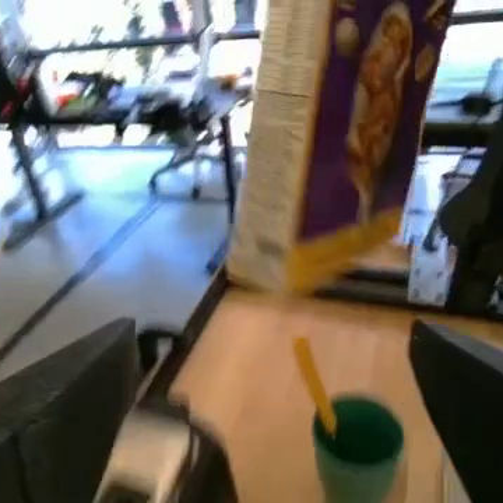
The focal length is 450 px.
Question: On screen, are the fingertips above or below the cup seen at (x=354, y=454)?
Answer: The fingertips appear above the cup seen at (x=354, y=454) in the image.

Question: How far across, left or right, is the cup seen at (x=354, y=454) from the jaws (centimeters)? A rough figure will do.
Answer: To line the gripper up with the cup seen at (x=354, y=454), it needs to move 11 cm right.

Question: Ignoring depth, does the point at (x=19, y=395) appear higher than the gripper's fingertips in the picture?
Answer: No.

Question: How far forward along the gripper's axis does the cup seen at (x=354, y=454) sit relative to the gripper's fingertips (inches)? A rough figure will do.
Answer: Along the tool axis, the cup seen at (x=354, y=454) sits beyond the tool tip by 10 in.

